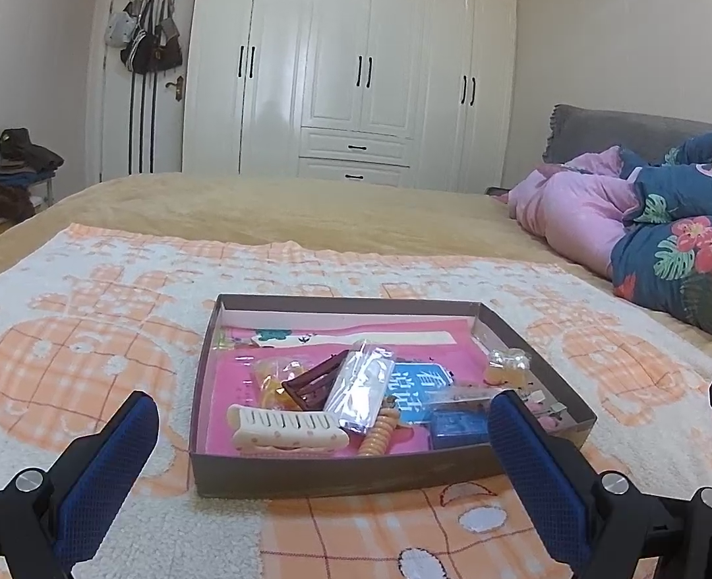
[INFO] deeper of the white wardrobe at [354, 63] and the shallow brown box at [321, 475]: The white wardrobe.
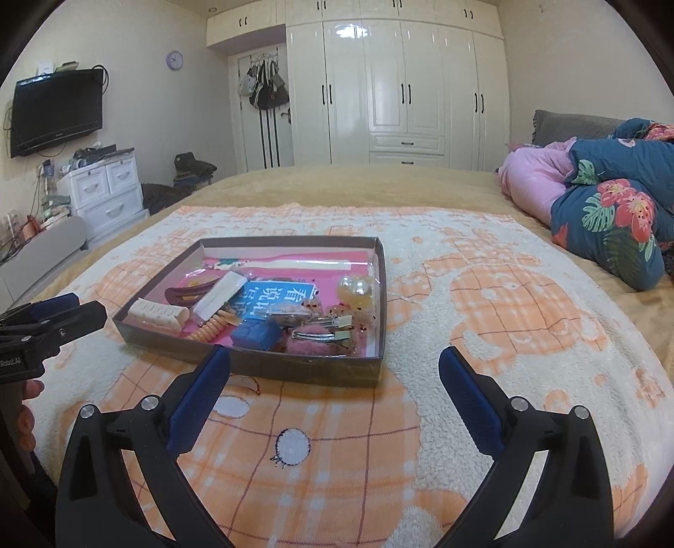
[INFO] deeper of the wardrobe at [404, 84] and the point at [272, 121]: The point at [272, 121].
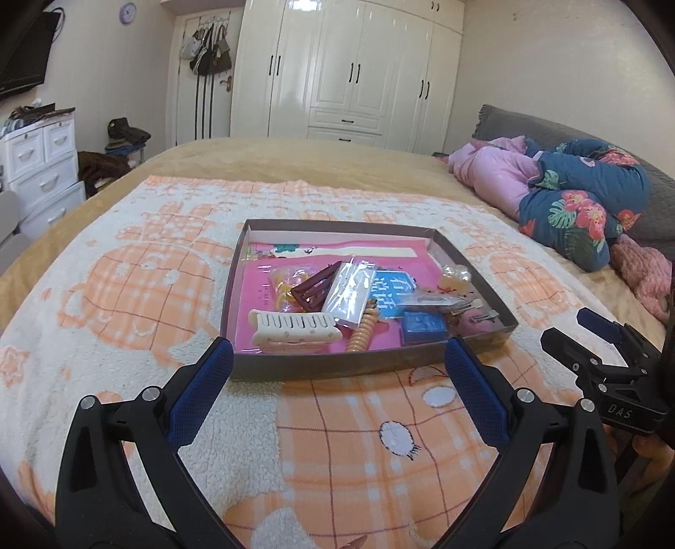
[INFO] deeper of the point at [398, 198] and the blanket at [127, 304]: The point at [398, 198].
